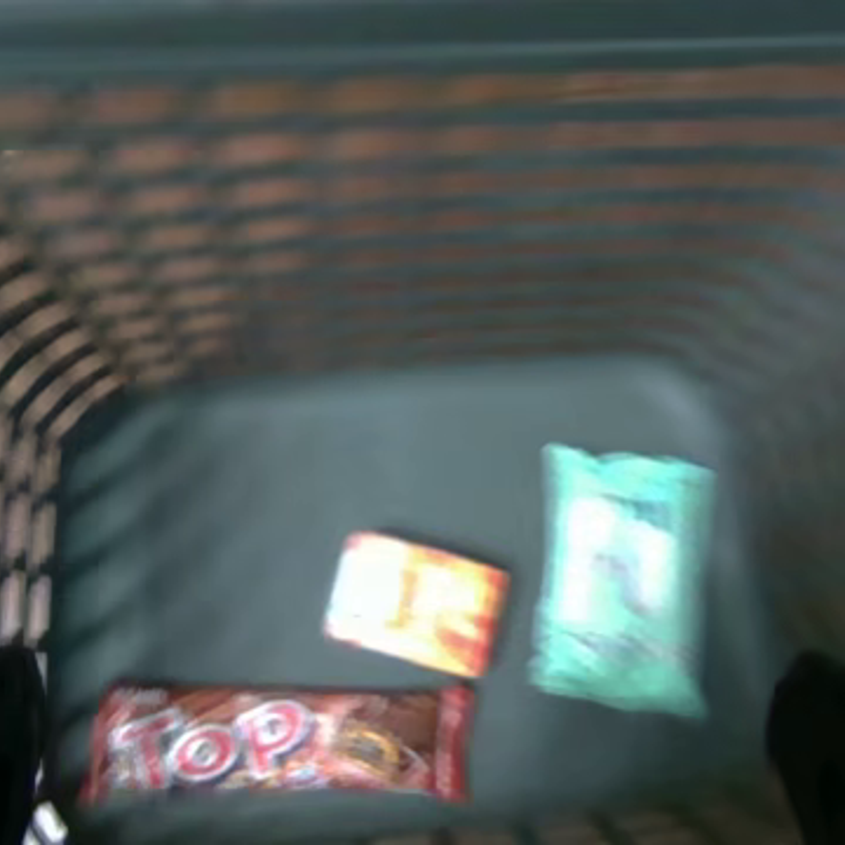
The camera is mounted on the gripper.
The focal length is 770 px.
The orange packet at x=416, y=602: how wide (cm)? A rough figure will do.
Width-wise, the orange packet at x=416, y=602 comes in at 6 centimeters.

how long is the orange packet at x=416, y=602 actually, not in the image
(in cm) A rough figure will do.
At its longest, the orange packet at x=416, y=602 measures roughly 9 centimeters.

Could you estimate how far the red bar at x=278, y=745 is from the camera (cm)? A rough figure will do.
The distance from the camera to the red bar at x=278, y=745 is 35 centimeters.

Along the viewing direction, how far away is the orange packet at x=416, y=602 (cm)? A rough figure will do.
In camera coordinates, the orange packet at x=416, y=602 has a depth of 37 centimeters.

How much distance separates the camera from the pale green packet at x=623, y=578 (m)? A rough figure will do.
From where the picture was taken, the pale green packet at x=623, y=578 is about 0.38 meters away.

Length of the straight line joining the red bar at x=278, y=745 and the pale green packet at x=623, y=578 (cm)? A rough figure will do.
Measured point to point, the red bar at x=278, y=745 and the pale green packet at x=623, y=578 are 18 centimeters apart.

